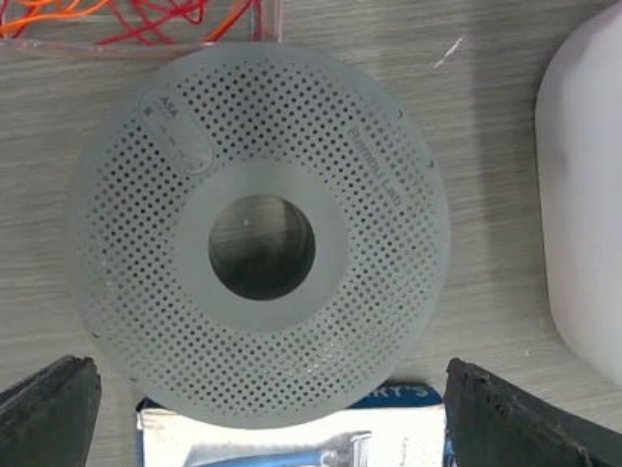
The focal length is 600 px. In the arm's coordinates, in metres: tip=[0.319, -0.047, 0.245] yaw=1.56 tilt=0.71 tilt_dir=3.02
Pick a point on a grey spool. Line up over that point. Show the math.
Grey spool: pixel (237, 121)
Where the gripper would land: (239, 260)
Gap right in the picture ~ -0.003 m
Gap up in the picture ~ 0.078 m
Picture right, in the arm's axes = (cos(yaw), sin(yaw)) = (cos(1.56), sin(1.56)) = (0.011, 1.000)
Picture up, in the arm's axes = (-sin(yaw), cos(yaw)) = (-1.000, 0.011)
Move = gap right * picture right + gap up * picture up = -0.003 * (0.011, 1.000) + 0.078 * (-1.000, 0.011) = (-0.078, -0.002) m
New position = tip + move = (0.319, -0.047) + (-0.078, -0.002) = (0.241, -0.049) m
Distance to move = sqrt((-0.078)**2 + (-0.002)**2) = 0.078 m
Lined up to begin with (within 0.02 m)? 0.078 >= 0.02, so no
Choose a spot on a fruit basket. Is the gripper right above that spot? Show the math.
Fruit basket: pixel (609, 139)
Where the gripper would land: (239, 260)
Gap right in the picture ~ 0.170 m
Gap up in the picture ~ 0.068 m
Picture right, in the arm's axes = (cos(yaw), sin(yaw)) = (cos(1.56), sin(1.56)) = (0.011, 1.000)
Picture up, in the arm's axes = (-sin(yaw), cos(yaw)) = (-1.000, 0.011)
Move = gap right * picture right + gap up * picture up = 0.170 * (0.011, 1.000) + 0.068 * (-1.000, 0.011) = (-0.066, 0.171) m
New position = tip + move = (0.319, -0.047) + (-0.066, 0.171) = (0.253, 0.124) m
Distance to move = sqrt((-0.066)**2 + 0.171**2) = 0.183 m
Lined up (within 0.02 m)? 0.183 >= 0.02, so no
